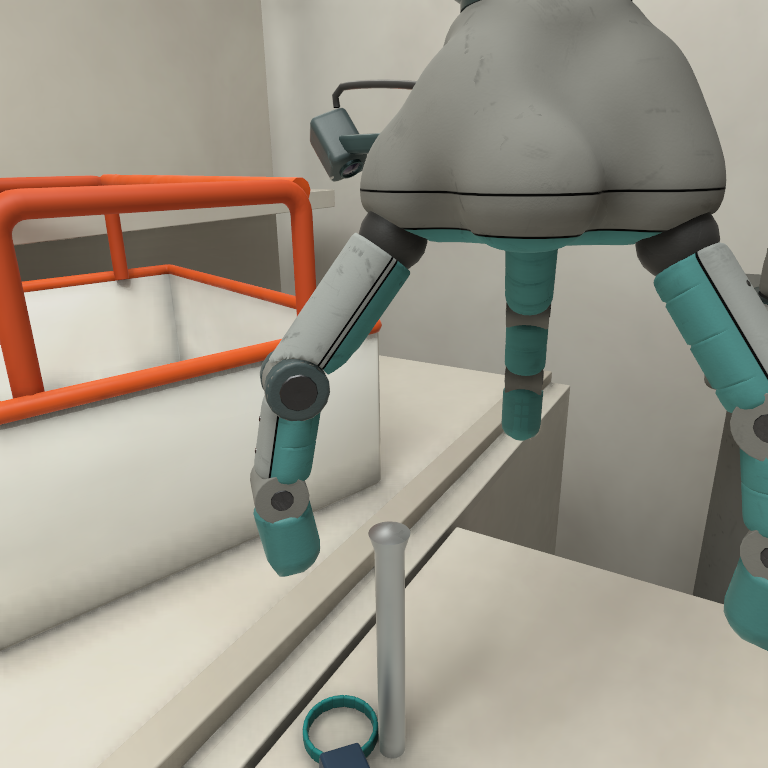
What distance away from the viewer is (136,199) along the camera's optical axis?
44.0 cm

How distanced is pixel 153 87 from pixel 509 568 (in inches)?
46.17

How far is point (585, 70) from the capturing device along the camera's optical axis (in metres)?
0.175

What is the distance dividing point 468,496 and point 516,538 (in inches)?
8.50

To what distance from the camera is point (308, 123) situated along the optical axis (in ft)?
5.403

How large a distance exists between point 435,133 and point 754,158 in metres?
1.270

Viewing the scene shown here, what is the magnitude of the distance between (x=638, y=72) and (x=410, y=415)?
0.705 m

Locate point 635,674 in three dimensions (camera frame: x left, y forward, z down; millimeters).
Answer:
(-172, 426, 199)

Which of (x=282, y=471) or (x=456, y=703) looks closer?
(x=282, y=471)

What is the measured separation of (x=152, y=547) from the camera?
0.514m

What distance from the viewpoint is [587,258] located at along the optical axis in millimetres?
1393

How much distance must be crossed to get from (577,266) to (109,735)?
128.4 centimetres

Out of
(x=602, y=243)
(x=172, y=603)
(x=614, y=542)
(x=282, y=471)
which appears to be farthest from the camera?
(x=614, y=542)

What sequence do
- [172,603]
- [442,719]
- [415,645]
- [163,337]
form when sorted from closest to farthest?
[442,719] → [415,645] → [172,603] → [163,337]

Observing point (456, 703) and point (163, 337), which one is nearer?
point (456, 703)

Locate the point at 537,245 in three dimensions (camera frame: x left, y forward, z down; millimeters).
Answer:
(-43, 176, -39)

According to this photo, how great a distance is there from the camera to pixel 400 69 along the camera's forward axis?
1.478 metres

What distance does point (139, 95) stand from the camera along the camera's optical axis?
1216mm

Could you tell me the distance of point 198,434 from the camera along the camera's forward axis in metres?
0.516

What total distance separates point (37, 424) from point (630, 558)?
1472 millimetres

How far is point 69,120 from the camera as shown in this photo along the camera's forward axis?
1103mm

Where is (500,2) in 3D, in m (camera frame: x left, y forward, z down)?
(-0.034, 0.182, -0.111)
